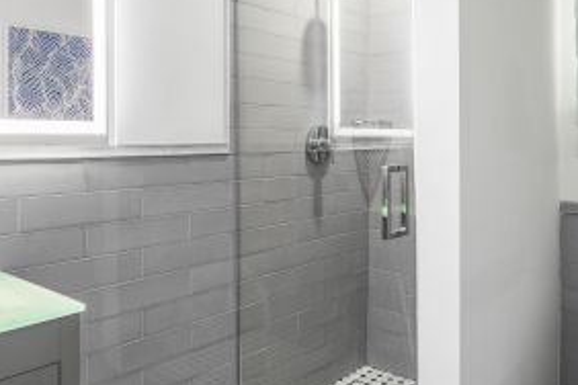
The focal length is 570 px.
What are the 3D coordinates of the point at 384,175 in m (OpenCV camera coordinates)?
(0.37, -0.07, 2.19)

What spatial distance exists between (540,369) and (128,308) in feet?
5.22

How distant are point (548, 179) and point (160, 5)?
1.65 meters

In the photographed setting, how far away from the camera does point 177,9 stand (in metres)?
2.06

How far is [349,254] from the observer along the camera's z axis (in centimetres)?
253

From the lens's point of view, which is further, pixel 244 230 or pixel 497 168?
pixel 244 230

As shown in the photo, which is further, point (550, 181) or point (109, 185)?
point (550, 181)

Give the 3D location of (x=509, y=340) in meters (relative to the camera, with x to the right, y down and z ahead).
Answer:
(0.76, 0.51, 1.98)

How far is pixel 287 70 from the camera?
243cm

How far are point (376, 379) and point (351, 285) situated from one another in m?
0.44

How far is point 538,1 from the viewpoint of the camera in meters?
2.16

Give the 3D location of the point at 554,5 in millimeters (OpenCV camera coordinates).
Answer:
(1101, -781, 2327)

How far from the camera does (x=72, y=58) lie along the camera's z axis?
5.91 ft

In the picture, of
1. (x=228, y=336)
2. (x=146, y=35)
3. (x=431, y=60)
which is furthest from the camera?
(x=228, y=336)

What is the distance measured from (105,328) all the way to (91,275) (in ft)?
0.63

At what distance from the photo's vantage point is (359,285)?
99.5 inches

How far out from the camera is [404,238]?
1996 millimetres

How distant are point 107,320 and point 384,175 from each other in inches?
44.6

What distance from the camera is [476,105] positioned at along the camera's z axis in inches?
67.7

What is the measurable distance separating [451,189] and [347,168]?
0.81 m

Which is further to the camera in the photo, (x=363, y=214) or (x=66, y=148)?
(x=363, y=214)

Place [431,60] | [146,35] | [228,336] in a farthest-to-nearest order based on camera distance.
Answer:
[228,336]
[146,35]
[431,60]

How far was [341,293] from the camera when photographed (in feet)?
8.45
